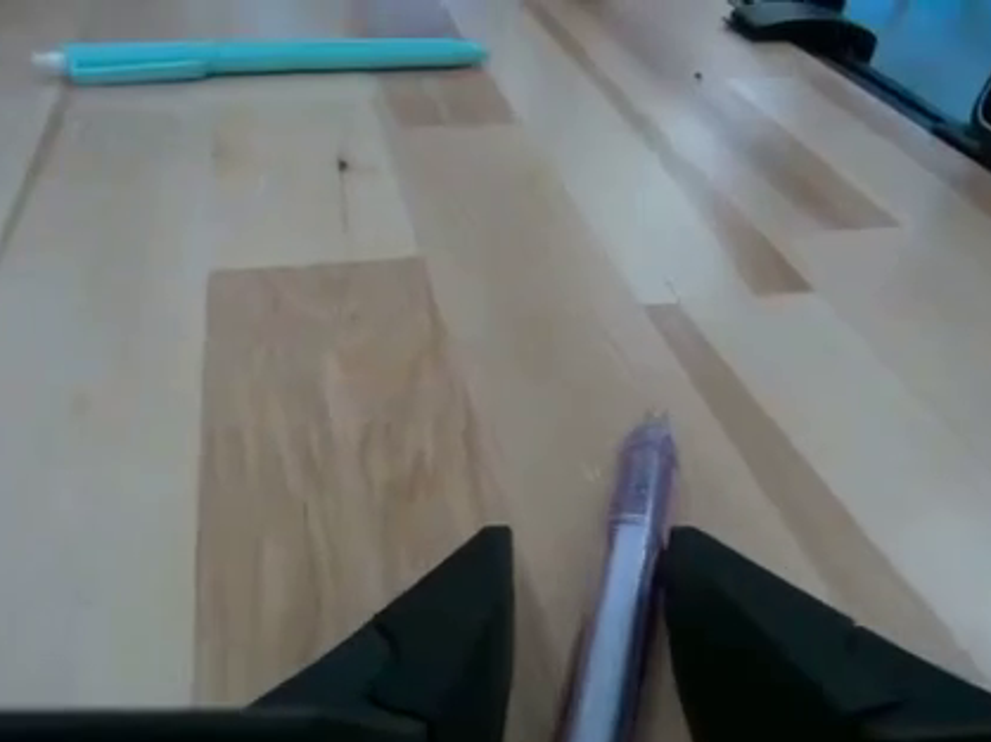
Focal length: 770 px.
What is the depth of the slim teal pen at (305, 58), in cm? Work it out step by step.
Physical span: about 14.0 cm
Opposite edges: (36, 65), (484, 55)
Apparent span = sqrt((484 - 36)^2 + (65 - 55)^2) = 448 px
Depth = focal length * physical span / apparent span = 770 * 14.0 / 448 = 24.1 cm
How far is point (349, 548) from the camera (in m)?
0.117
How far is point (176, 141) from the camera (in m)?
0.208
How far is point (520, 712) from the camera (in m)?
0.097
